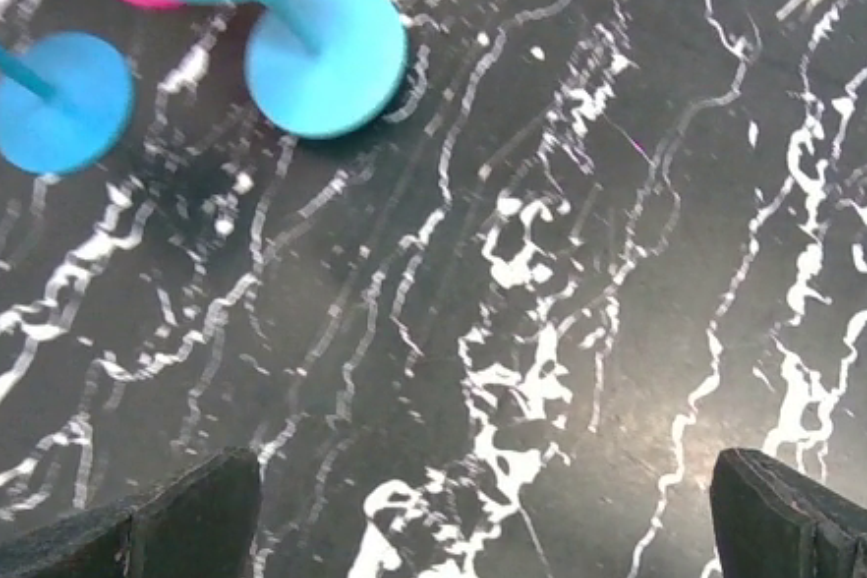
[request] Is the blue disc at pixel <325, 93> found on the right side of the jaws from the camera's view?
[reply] No.
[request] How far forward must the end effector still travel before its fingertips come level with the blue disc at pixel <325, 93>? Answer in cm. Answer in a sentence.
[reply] The gripper's remaining advance to be level with the blue disc at pixel <325, 93> is 23.6 cm.
